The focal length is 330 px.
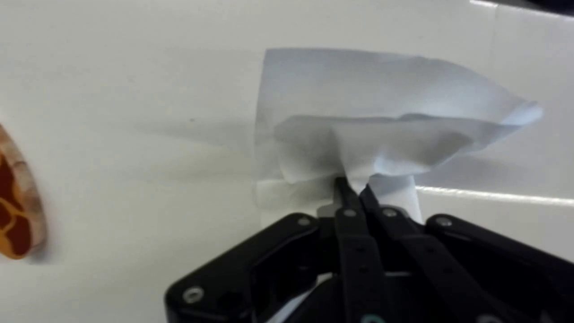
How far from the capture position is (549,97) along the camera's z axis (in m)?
0.189

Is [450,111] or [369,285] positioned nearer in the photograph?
[369,285]

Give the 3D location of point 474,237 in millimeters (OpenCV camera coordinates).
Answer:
(62, 25, 110)

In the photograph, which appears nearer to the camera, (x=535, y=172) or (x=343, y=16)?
(x=343, y=16)

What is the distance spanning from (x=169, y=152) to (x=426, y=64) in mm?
129

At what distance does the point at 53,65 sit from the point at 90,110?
0.025m

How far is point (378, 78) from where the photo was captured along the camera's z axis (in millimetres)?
154

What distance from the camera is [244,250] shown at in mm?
103

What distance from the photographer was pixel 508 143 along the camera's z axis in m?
0.188

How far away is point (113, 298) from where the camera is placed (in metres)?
0.163

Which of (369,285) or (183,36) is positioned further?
(183,36)

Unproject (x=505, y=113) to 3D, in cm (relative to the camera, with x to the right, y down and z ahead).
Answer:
(10.8, -2.5, 16.5)

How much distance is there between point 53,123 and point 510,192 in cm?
24.3

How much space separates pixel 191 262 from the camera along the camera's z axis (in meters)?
0.167

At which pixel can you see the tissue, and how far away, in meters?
[358, 103], 0.156 meters

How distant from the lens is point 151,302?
0.166 meters

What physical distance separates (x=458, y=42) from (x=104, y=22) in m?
0.179

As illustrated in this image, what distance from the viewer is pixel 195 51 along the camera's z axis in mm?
158
